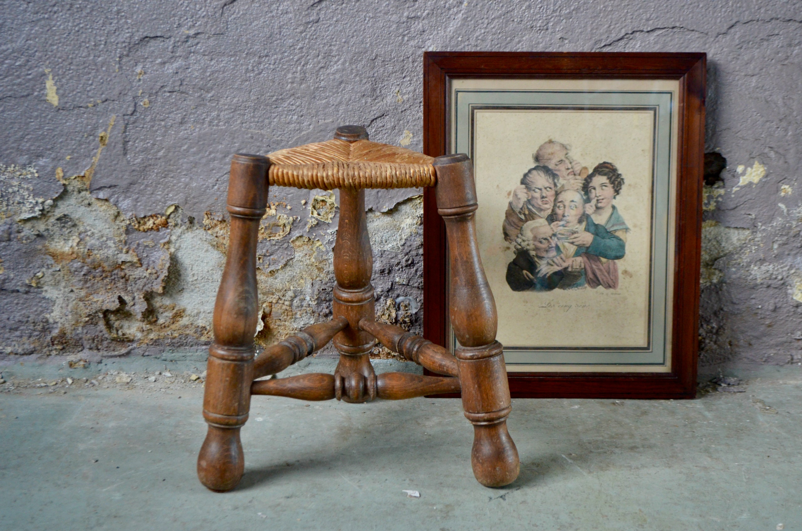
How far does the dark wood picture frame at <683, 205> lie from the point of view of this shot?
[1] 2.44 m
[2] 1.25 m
2
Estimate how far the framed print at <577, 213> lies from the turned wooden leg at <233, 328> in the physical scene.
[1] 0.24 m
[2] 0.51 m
2
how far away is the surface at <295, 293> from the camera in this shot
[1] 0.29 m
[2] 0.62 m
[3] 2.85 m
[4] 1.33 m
4
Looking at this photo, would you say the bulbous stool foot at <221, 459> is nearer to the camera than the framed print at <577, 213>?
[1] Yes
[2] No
1
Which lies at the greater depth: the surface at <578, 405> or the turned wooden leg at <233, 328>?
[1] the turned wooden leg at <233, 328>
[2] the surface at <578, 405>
2
